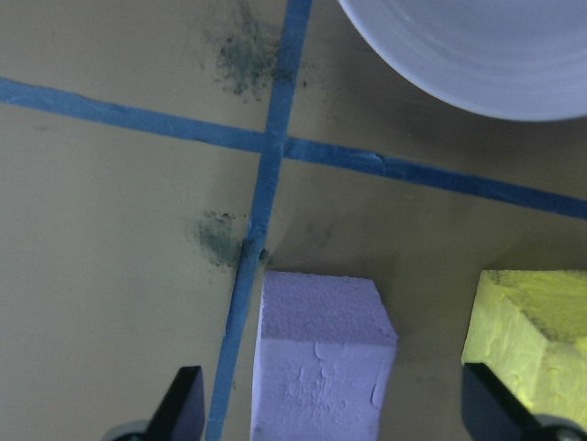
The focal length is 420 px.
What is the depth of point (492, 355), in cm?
21.5
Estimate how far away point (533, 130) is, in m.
0.201
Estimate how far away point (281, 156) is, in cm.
20.2
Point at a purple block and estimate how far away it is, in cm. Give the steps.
Position in the image: (325, 351)
Opposite edges: (255, 355), (391, 366)
Span in the image = sqrt((391 - 255)**2 + (366 - 355)**2) = 136 px
Actual span ~ 5.6 cm
Distance from the camera = focal length * actual span / span in the image = 420 * 5.6 / 136 = 17.3 cm
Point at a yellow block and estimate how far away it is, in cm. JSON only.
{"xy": [528, 317], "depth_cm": 18.9}
